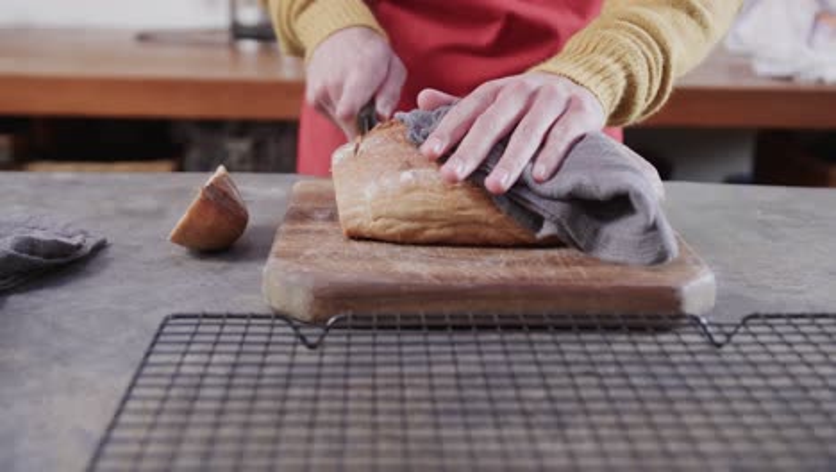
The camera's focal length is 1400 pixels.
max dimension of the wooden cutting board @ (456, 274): 14.0 inches.
